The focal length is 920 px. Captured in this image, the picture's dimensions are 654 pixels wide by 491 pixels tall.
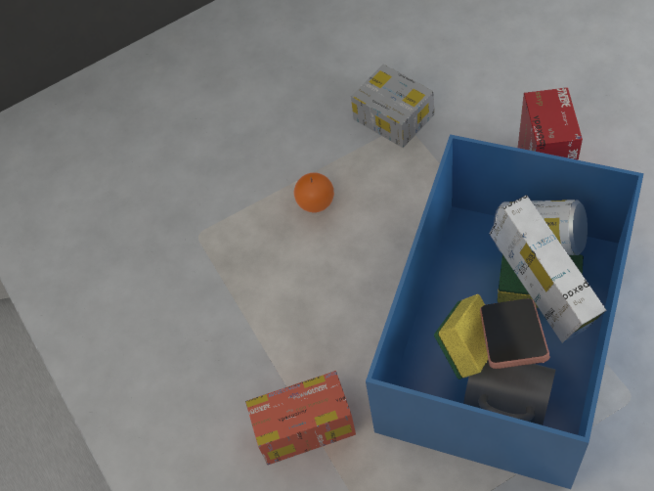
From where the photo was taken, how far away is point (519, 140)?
4.559 feet

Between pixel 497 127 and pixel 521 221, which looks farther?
pixel 497 127

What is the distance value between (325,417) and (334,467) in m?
0.09

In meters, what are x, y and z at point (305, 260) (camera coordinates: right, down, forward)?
(-0.032, 0.023, 1.384)

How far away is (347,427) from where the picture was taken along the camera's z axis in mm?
1203

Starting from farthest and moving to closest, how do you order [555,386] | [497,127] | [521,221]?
1. [497,127]
2. [555,386]
3. [521,221]

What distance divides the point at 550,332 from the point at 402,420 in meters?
0.27

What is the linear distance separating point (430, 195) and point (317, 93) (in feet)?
1.37

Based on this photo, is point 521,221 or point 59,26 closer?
point 521,221

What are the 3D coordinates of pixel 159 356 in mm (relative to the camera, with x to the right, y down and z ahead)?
(-239, 159, 1328)

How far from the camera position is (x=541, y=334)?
1.08 meters

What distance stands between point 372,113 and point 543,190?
313 mm

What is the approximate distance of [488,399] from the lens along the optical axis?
1170mm

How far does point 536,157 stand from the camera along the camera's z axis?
1238 millimetres

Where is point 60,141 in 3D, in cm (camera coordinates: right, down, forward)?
(-44.9, -17.5, 156.0)

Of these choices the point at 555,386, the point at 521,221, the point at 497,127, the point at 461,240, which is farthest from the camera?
the point at 497,127

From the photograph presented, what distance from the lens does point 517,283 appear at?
127.7 cm

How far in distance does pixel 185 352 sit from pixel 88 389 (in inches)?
5.67

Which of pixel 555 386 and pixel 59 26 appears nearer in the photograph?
pixel 555 386

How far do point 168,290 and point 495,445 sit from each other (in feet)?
1.78

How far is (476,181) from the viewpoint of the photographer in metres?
1.33

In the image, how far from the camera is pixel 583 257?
1.29 meters

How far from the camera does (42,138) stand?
1.57 m
